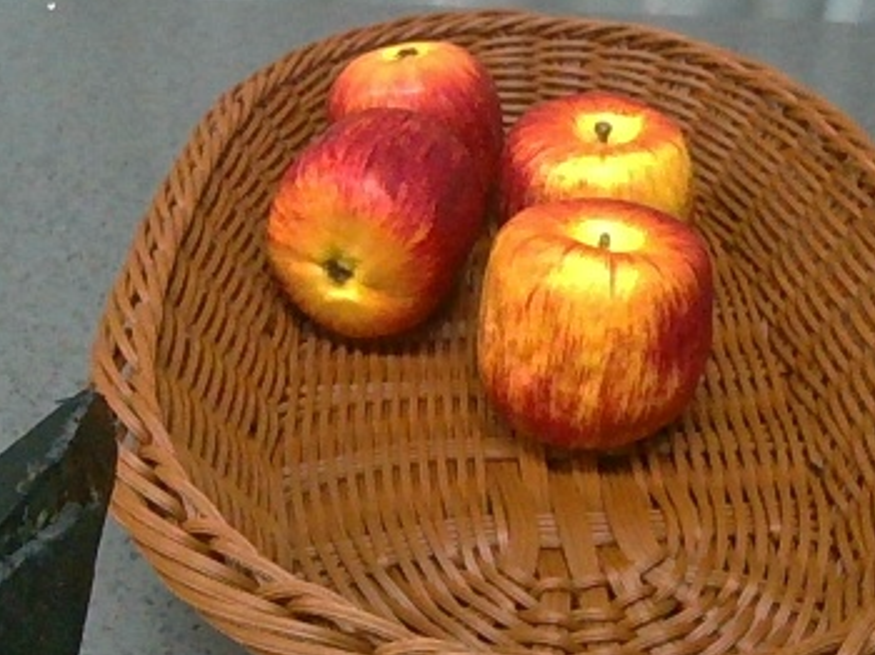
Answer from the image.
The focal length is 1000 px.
Tool tip up/down in camera frame to the apple basket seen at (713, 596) = Down
gripper approach distance the apple basket = 86 mm
the apple basket lateral side relative to the gripper = Right
